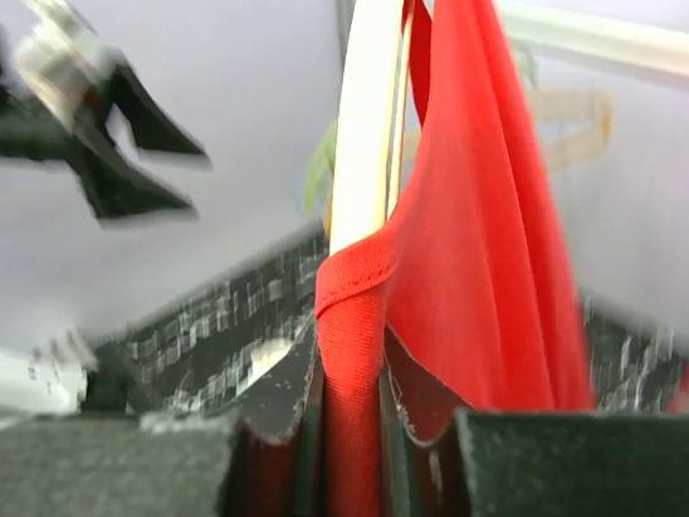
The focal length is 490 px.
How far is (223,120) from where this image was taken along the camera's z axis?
0.966 m

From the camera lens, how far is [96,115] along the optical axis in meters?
0.436

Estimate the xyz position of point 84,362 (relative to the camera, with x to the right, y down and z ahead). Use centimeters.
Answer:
(-47.4, 19.1, 90.6)

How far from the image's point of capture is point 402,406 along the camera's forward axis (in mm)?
78

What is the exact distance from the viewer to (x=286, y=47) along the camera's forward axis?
0.986m

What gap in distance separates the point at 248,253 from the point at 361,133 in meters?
1.069

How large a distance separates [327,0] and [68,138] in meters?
0.749

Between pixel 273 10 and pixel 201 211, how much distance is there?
1.365ft

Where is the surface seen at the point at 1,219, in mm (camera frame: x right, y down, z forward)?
(-544, -62, 789)

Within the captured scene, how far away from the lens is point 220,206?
1048mm

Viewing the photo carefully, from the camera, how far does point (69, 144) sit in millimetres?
416

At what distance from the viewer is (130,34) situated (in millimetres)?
796

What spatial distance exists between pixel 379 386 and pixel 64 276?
950 millimetres

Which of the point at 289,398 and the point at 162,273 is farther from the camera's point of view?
the point at 162,273

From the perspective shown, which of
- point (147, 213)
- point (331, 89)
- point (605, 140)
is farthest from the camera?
point (331, 89)

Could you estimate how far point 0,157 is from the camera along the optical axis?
0.438m

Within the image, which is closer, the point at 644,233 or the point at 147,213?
the point at 147,213

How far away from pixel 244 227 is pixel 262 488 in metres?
1.087

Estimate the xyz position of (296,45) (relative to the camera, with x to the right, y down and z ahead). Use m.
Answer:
(-0.098, -0.431, 1.000)

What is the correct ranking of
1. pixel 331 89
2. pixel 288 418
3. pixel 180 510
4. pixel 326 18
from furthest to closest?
pixel 331 89 > pixel 326 18 > pixel 288 418 > pixel 180 510

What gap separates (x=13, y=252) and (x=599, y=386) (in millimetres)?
988

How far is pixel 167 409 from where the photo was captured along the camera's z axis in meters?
0.813

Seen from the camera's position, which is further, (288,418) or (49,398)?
(49,398)
